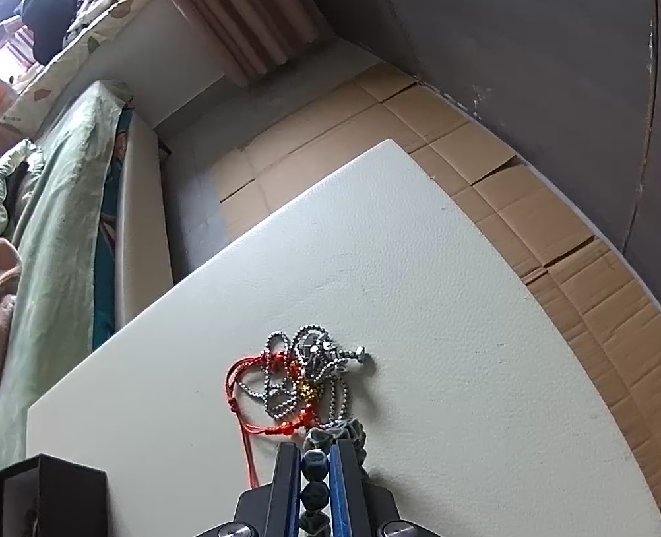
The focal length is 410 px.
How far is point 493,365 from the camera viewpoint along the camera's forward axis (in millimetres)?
171

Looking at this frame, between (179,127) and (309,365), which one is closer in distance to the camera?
(309,365)

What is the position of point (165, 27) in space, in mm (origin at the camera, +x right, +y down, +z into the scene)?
(-610, -984, 1301)

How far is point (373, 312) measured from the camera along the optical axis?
8.52 inches

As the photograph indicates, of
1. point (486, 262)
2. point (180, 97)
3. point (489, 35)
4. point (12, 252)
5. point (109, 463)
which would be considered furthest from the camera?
point (180, 97)

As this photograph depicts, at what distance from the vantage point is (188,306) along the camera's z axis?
0.288m

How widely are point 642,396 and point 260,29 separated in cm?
154.9

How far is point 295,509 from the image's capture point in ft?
0.274

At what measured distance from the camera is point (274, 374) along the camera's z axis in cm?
22.1

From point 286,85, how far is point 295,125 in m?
0.313

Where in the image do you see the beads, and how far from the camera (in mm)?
(316, 493), 107 mm

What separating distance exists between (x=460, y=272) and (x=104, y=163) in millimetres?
984

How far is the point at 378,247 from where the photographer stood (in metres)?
0.238

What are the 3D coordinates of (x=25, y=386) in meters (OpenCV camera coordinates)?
(-0.363, 0.121, 0.369)

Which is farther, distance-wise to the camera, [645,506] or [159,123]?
[159,123]

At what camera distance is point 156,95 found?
148.9cm

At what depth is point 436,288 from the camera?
20.6 cm

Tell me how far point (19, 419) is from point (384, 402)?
1.373ft
